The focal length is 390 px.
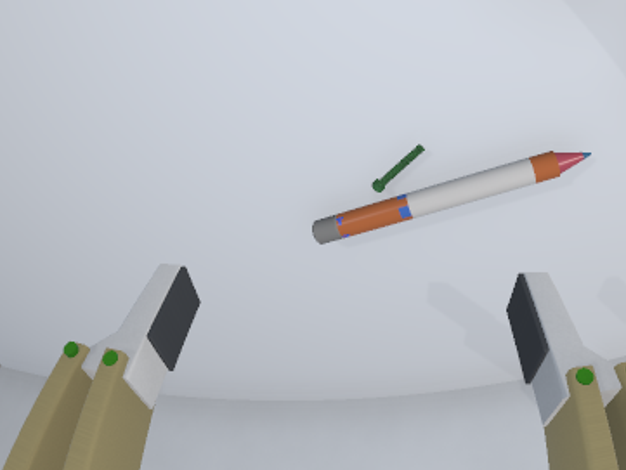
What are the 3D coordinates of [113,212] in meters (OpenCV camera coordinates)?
(-0.130, -0.013, 0.232)

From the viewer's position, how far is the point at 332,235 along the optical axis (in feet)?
0.634

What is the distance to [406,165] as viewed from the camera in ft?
0.556

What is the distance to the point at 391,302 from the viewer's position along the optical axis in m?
0.238

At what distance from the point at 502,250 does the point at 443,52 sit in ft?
0.374

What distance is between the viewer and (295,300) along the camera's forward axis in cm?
25.3

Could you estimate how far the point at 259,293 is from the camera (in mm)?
255

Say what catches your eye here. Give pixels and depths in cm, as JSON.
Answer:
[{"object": "marker", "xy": [446, 195], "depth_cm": 16.7}, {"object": "bolt", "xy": [397, 169], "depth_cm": 17.1}]

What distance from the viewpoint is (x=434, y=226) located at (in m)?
0.194

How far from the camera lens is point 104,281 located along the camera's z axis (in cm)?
28.6

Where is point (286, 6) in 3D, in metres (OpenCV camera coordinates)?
(-0.014, -0.090, 0.137)

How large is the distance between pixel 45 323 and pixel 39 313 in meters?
0.019

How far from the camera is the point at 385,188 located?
0.606 feet
